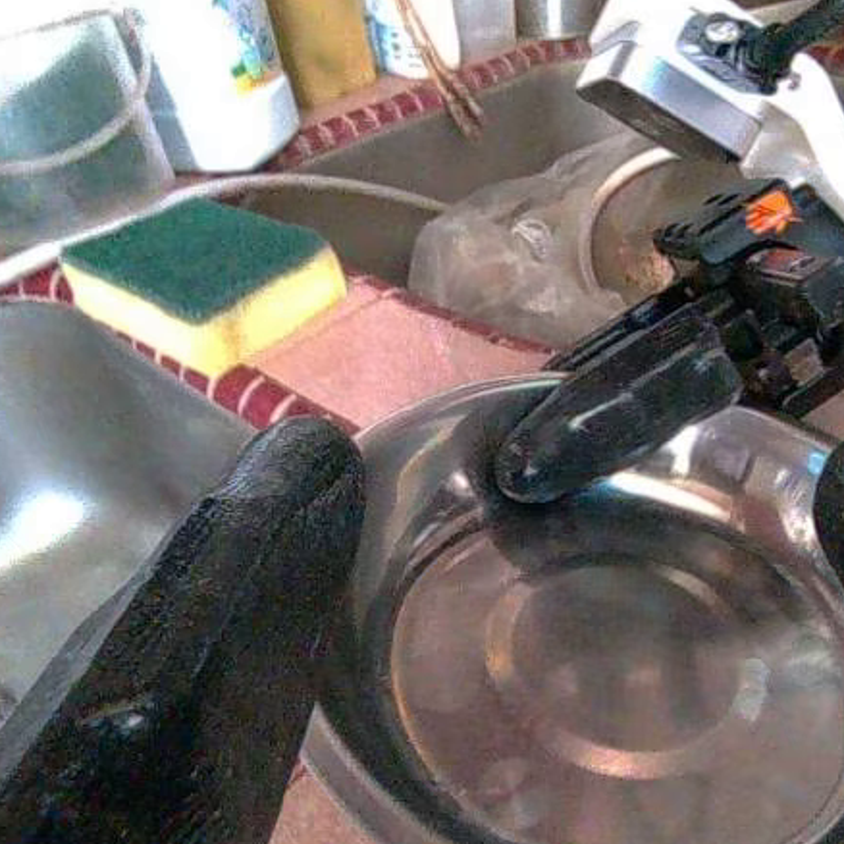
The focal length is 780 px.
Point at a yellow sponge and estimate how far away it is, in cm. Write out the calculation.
Location: (207, 280)
Edge pixels: (107, 325), (324, 241)
Span in the image = sqrt((324 - 107)^2 + (325 - 241)^2) = 233 px
Actual span ≈ 9.4 cm
Distance from the camera = focal length * actual span / span in the image = 780 * 9.4 / 233 = 31.5 cm
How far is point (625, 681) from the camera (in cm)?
16.9
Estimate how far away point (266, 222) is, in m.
0.323
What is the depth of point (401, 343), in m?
0.290
